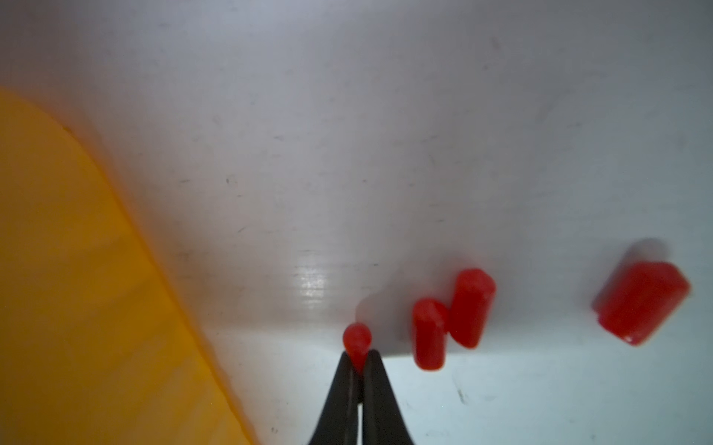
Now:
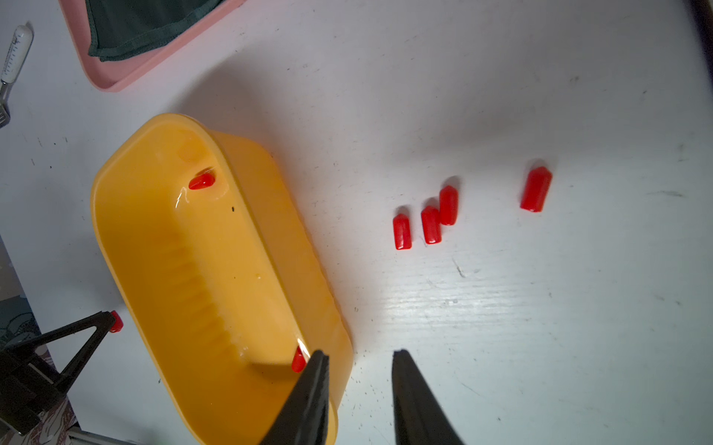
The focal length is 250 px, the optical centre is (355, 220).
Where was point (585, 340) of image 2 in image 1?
out of view
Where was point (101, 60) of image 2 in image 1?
out of view
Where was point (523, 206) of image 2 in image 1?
[605, 323]
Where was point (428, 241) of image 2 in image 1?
[421, 366]
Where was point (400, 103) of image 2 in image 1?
[398, 64]
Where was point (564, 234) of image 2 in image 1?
[647, 366]
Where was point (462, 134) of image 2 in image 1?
[524, 167]
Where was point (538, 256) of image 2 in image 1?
[594, 390]
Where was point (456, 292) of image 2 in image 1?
[449, 423]
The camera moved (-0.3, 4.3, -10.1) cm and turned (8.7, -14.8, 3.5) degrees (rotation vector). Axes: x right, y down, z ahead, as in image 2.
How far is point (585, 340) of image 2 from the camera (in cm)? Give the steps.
In image 1: out of view, so can't triangulate
Depth by eye ≈ 15.9 cm
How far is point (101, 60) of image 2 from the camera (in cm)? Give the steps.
In image 1: out of view, so can't triangulate
Depth by eye ≈ 24.9 cm
